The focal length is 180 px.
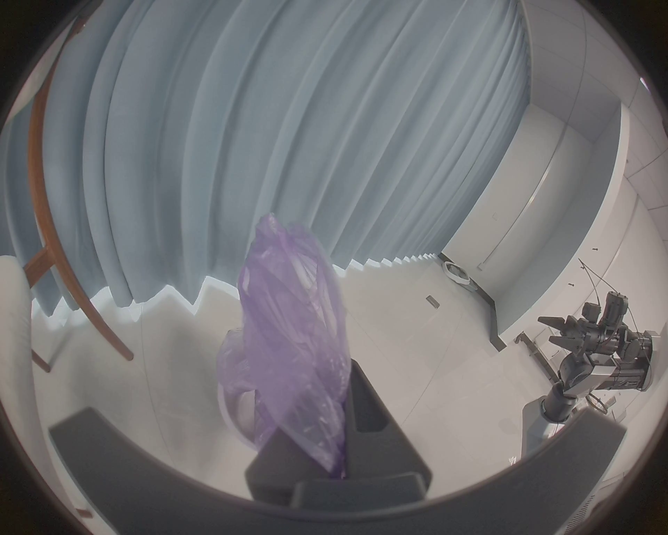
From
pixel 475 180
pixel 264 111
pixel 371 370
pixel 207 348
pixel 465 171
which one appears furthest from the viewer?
pixel 475 180

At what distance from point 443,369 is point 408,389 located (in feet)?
1.014

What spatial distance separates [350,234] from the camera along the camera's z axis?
939 millimetres

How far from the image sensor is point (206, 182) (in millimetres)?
389

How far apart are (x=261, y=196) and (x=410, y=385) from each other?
0.884m

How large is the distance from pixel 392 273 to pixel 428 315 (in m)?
0.422

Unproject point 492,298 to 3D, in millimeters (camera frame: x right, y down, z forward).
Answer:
(2216, 426, 1991)

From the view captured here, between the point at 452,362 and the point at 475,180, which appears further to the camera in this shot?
the point at 475,180

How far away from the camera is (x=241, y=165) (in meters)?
0.408

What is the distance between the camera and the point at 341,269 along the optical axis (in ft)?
3.593

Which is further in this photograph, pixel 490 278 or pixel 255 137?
pixel 490 278

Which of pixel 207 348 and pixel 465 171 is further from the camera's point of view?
pixel 465 171

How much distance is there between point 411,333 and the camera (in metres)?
0.908

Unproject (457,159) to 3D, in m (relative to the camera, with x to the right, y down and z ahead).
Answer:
(0.868, -0.759, 0.993)

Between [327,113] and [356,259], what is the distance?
2.847 ft

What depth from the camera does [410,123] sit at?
62.4 centimetres

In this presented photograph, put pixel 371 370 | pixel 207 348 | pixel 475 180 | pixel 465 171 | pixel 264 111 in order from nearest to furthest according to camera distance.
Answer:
pixel 264 111 < pixel 207 348 < pixel 371 370 < pixel 465 171 < pixel 475 180

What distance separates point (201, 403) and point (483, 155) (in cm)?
240.3

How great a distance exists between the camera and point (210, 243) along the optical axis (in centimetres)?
54.0

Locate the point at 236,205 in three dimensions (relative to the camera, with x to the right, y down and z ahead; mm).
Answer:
(-281, -181, 471)

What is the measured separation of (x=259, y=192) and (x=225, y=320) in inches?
17.05

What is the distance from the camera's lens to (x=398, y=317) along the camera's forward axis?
0.974 m

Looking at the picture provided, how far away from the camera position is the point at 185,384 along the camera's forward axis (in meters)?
0.344
